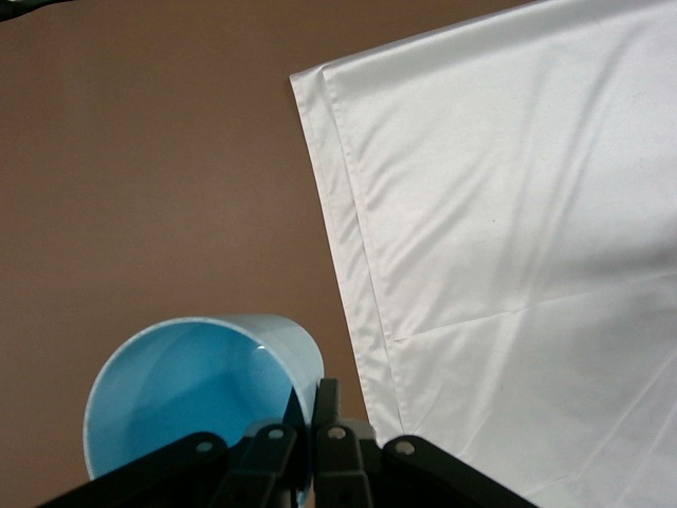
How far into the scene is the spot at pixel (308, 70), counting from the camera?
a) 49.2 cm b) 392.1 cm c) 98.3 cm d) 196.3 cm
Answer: a) 49.2 cm
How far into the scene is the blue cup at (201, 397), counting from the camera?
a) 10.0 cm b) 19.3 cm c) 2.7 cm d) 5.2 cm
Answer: b) 19.3 cm
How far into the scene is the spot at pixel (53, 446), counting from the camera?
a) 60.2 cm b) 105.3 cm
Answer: a) 60.2 cm
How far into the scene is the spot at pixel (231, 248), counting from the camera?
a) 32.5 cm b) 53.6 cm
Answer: b) 53.6 cm
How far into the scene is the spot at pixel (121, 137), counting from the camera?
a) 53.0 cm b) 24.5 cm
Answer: a) 53.0 cm
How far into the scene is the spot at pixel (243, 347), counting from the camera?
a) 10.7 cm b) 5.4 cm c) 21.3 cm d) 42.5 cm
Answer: c) 21.3 cm
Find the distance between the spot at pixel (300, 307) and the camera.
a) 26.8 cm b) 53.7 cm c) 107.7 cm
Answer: b) 53.7 cm
